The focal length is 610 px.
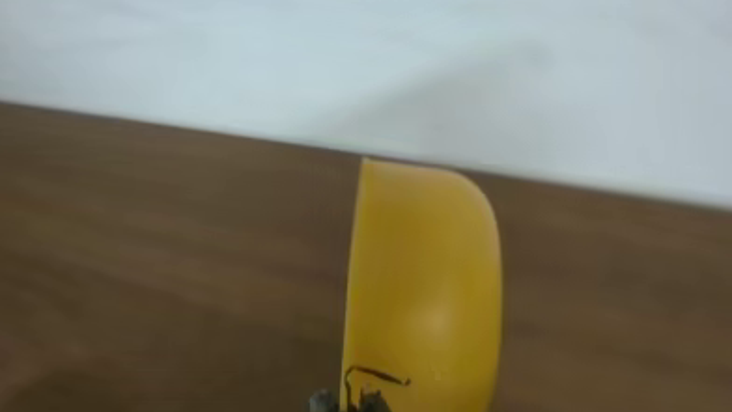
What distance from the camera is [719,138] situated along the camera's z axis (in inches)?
12.89

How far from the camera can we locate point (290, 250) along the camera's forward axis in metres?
0.399

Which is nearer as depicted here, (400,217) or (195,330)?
(400,217)

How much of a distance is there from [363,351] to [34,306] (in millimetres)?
377

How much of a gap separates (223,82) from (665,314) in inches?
13.06

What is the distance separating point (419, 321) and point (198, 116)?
0.421 meters

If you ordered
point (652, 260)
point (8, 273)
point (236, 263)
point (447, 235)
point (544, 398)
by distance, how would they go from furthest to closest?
point (8, 273), point (236, 263), point (652, 260), point (544, 398), point (447, 235)

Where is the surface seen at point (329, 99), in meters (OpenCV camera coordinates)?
(-0.026, -0.074, 0.423)

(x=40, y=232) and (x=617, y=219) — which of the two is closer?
(x=617, y=219)

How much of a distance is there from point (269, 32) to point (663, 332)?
11.48 inches

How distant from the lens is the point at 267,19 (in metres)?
0.387

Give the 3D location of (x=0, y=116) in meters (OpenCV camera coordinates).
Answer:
(-0.363, -0.089, 0.590)

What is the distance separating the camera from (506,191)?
393 mm

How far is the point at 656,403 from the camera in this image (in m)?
0.290

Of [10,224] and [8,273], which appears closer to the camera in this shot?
[8,273]

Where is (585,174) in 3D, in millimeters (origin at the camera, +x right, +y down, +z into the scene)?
(138, -20, 385)

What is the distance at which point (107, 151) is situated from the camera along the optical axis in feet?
1.687

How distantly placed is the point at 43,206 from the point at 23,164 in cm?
7.0

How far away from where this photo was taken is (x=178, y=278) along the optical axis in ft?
1.324

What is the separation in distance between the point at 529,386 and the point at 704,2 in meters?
0.200

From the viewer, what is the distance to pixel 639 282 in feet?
1.088

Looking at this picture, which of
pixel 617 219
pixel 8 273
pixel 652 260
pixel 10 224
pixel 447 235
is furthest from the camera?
pixel 10 224

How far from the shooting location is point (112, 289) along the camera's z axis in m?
0.410
